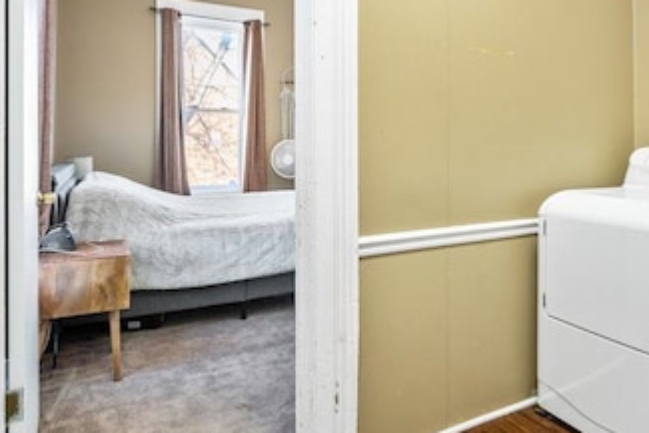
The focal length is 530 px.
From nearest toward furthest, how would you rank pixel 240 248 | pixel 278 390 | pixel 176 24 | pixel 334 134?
pixel 334 134, pixel 278 390, pixel 240 248, pixel 176 24

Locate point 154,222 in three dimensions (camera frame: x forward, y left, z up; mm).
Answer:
(3259, 923, -4)

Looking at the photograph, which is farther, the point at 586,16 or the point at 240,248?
the point at 240,248

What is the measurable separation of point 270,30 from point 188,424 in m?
3.86

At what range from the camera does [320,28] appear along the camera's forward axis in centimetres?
162

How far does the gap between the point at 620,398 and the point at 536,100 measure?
1129 mm

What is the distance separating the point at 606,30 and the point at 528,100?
1.94 ft

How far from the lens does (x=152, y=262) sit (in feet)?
10.7

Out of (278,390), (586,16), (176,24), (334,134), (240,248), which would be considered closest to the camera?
(334,134)

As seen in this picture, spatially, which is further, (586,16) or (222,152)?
(222,152)

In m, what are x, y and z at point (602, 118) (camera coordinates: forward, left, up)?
(2.17, -1.26, 0.44)

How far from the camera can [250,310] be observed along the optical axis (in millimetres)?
3789

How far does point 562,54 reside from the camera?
6.69 ft

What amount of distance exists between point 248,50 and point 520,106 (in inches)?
143

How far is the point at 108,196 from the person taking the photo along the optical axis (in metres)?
3.16

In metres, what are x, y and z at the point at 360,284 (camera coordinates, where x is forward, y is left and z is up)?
(1.81, -0.13, -0.22)

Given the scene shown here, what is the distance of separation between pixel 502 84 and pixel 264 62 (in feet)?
11.8

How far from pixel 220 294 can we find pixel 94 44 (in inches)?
101

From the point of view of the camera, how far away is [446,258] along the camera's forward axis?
6.32ft

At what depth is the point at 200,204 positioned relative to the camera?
3986mm

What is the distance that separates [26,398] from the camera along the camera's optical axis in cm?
173

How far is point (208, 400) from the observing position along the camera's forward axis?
2.52 m

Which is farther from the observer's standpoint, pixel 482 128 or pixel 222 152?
pixel 222 152
